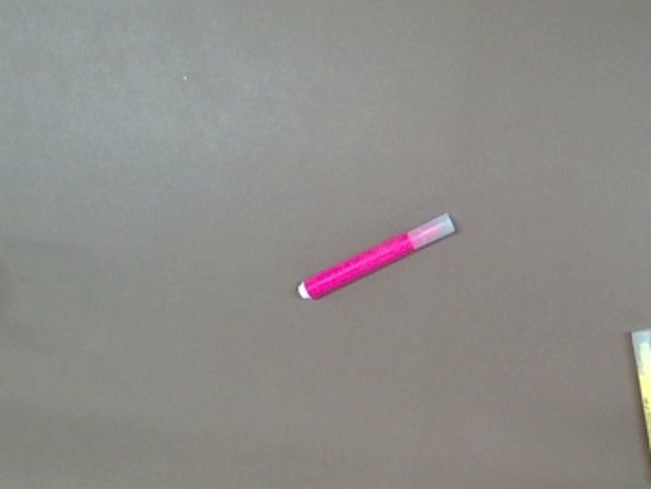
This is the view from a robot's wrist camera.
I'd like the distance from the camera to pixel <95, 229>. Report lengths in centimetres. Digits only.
62.6
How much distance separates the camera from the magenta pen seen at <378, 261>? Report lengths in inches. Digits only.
22.9
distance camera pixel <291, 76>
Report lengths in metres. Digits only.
0.595
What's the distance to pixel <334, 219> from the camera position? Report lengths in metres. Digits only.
0.593
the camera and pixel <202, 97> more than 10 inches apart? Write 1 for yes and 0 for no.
1
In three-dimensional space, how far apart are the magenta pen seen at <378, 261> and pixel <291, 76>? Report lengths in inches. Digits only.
6.3
